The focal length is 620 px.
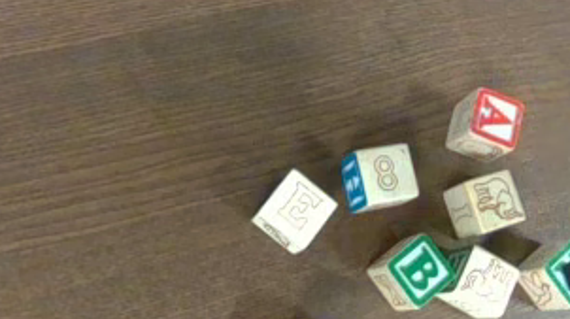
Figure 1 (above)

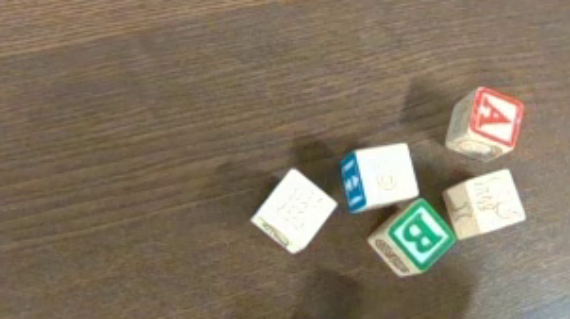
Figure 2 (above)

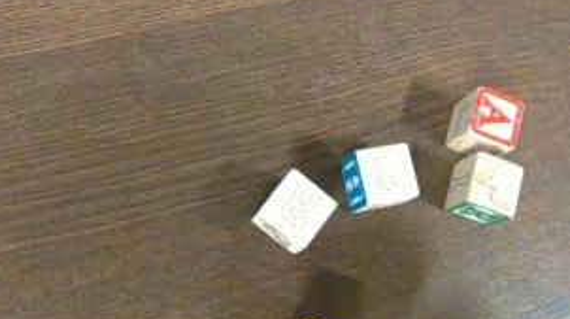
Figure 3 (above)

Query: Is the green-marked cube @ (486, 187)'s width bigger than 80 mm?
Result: No
